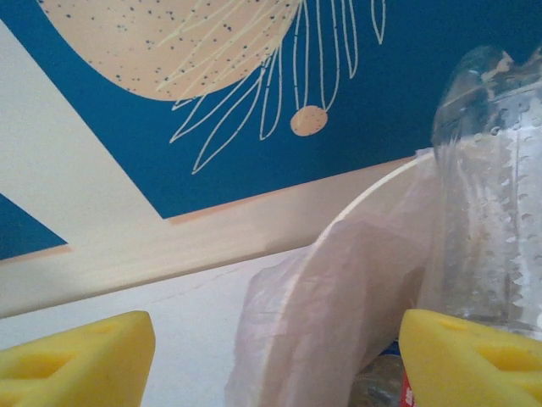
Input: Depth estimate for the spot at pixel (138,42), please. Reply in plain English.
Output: Roughly 23.9 centimeters.
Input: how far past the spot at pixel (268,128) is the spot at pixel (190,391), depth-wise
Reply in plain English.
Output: The gap is 7.9 centimeters.
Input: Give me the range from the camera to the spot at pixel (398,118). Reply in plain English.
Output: 33.3 centimeters from the camera.
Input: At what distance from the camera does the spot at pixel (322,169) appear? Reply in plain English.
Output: It's about 37.3 centimeters away.
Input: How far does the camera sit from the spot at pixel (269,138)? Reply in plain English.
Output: Close to 32.8 centimeters.
